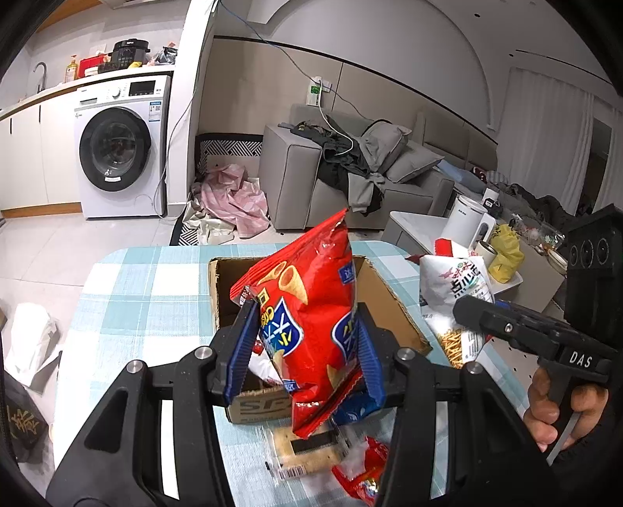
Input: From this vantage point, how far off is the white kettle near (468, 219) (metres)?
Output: 0.948 metres
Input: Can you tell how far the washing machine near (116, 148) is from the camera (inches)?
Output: 51.3 inches
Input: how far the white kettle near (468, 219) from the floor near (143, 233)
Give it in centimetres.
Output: 211.4 centimetres
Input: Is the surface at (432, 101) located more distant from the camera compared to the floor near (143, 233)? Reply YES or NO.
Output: YES
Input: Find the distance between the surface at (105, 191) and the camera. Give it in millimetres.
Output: 1415 millimetres
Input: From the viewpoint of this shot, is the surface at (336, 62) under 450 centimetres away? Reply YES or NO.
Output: YES
